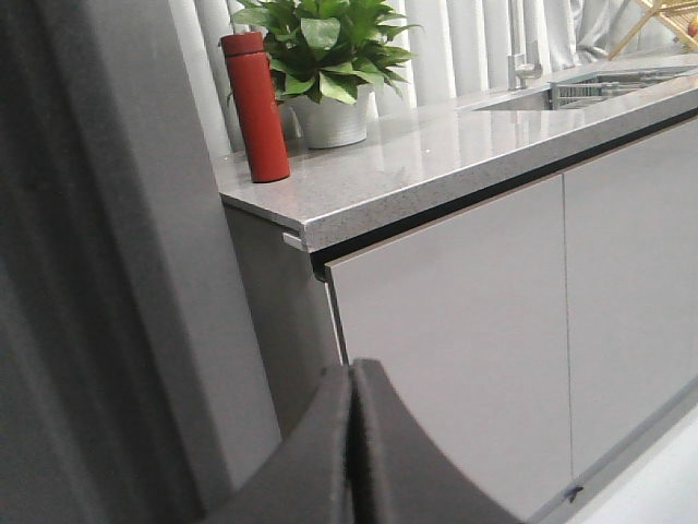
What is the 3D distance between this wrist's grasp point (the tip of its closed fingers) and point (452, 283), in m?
0.71

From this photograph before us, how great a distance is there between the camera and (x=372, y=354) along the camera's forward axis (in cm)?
75.2

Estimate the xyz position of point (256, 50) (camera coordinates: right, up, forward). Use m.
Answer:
(-0.147, 0.303, 0.816)

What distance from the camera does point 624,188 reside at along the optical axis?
3.389 ft

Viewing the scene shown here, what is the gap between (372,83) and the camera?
1038 mm

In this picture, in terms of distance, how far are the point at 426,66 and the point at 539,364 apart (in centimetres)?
94.8

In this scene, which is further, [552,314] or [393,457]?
[552,314]

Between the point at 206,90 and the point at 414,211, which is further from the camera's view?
the point at 206,90

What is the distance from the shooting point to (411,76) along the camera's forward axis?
1547 mm

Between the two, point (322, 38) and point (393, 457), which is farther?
point (322, 38)

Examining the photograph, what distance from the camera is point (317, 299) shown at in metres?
0.71

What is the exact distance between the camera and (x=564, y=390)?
1.05m

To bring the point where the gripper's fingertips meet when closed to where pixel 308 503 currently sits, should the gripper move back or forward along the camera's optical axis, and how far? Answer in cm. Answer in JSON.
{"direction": "back", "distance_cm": 5.2}

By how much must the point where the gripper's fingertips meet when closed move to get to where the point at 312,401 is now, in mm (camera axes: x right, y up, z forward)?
(-8, 6, -24)

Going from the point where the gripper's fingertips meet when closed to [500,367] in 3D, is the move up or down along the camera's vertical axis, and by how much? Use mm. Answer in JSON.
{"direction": "down", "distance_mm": 168}

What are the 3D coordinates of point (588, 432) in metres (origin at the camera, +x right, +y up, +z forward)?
(0.496, -0.384, 1.136)

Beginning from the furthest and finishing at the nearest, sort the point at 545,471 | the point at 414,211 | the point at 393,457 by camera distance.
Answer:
the point at 545,471
the point at 414,211
the point at 393,457

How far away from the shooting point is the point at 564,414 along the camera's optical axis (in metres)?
1.07

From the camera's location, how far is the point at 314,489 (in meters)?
0.07

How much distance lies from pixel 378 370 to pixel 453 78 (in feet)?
5.39

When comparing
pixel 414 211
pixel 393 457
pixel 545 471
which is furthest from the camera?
pixel 545 471

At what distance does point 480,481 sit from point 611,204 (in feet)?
1.85

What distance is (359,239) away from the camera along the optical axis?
71.9 cm

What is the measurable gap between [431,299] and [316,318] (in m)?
0.18

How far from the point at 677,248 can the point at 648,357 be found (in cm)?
25.7

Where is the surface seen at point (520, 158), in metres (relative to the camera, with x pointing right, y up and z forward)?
(0.266, 0.145, 0.850)

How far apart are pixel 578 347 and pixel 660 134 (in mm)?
456
